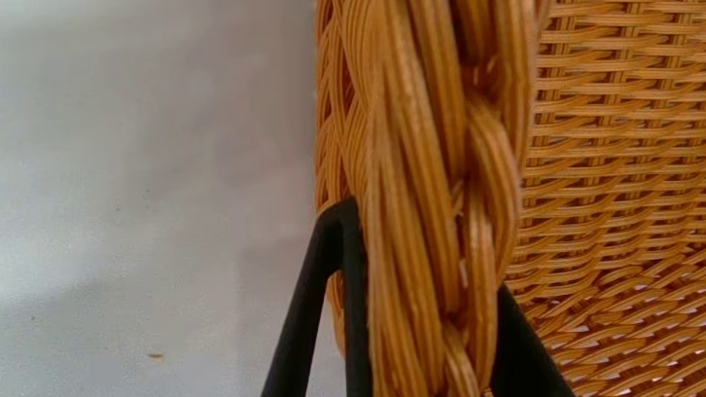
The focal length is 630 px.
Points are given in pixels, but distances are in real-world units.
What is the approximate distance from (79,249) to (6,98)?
0.033 m

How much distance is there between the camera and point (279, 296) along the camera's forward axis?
0.158 m

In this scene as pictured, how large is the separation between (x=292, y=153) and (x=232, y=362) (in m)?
0.055

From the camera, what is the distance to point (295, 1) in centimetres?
14.1

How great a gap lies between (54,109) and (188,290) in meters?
0.049

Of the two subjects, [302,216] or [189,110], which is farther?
[302,216]

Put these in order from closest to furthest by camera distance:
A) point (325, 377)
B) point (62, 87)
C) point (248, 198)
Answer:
point (62, 87)
point (248, 198)
point (325, 377)

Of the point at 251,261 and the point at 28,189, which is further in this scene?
the point at 251,261

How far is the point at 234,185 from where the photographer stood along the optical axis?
144mm

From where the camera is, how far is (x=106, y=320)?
0.137 meters

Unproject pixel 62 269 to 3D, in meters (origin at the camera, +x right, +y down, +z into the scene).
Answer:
(-0.061, 0.015, 0.129)

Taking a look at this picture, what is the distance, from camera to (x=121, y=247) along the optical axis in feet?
0.442

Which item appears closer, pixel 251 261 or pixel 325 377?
pixel 251 261

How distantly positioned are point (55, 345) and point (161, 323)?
2.3cm

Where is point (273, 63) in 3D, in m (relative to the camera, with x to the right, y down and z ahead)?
(-0.018, -0.030, 0.141)

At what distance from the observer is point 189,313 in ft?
0.482

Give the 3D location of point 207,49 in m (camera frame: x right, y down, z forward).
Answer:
(-0.030, -0.031, 0.133)

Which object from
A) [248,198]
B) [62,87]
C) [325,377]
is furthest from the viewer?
[325,377]

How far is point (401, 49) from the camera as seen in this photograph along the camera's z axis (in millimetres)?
63

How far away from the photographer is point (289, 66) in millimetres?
144

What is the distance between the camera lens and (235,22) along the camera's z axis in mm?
135

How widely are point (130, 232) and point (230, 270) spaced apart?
0.026 meters
